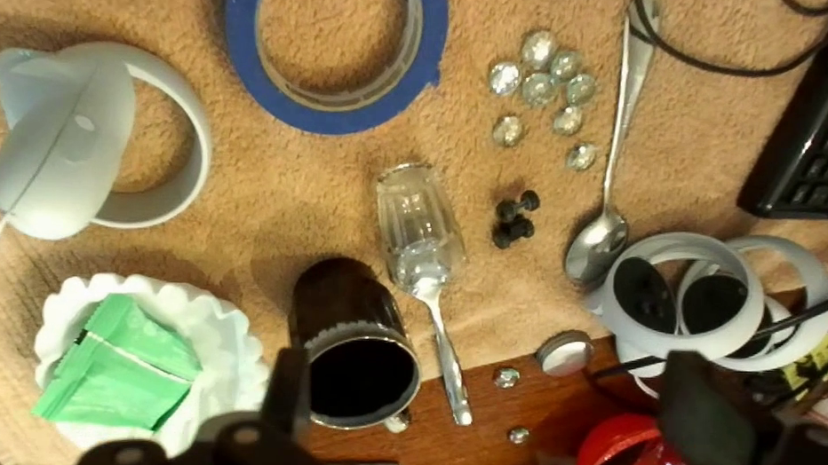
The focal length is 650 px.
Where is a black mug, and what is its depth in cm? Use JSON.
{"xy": [344, 319], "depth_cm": 35.9}
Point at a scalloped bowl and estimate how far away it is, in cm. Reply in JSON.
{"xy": [222, 327], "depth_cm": 39.0}
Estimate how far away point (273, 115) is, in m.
0.33
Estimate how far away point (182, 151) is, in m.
0.36
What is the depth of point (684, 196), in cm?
43.6
